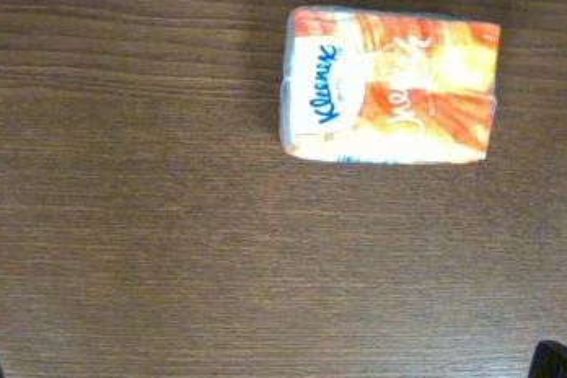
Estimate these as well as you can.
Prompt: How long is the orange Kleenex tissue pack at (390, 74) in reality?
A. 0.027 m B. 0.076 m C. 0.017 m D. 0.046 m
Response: B.

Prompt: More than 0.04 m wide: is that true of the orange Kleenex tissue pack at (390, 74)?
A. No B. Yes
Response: B.

